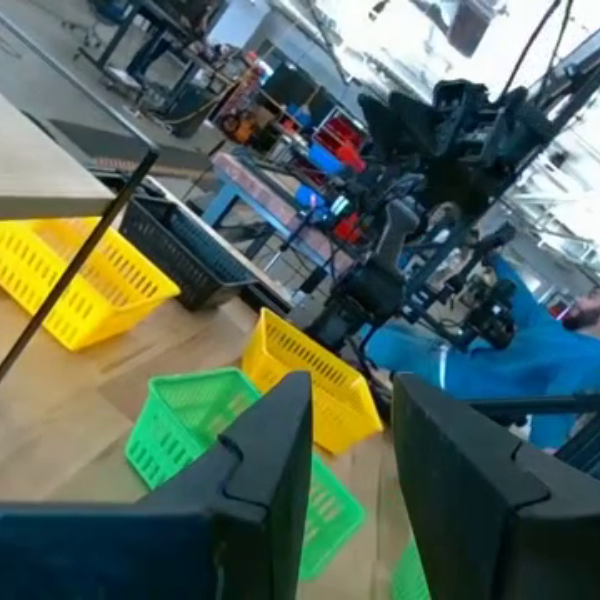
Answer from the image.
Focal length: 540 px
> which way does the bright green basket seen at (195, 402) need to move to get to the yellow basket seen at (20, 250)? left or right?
left
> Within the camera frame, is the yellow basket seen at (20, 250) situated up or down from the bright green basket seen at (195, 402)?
up
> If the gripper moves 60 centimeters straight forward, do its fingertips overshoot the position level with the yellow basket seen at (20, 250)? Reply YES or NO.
YES
